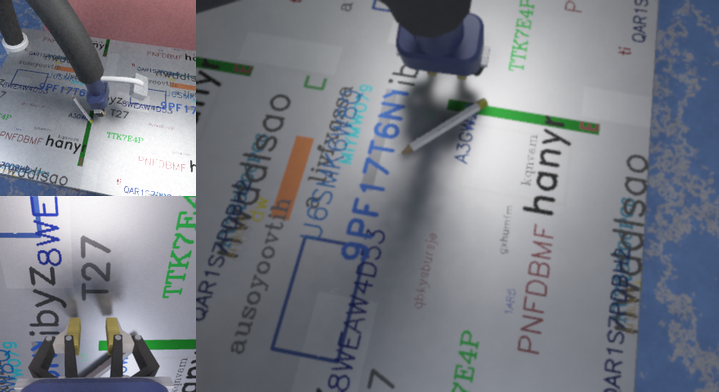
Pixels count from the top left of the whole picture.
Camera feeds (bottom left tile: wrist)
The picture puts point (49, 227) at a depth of 0.11 m.
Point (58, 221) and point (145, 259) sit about 0.08 m from each other.
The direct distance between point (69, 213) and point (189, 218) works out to 0.09 m.
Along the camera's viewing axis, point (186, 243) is 0.13 m out.
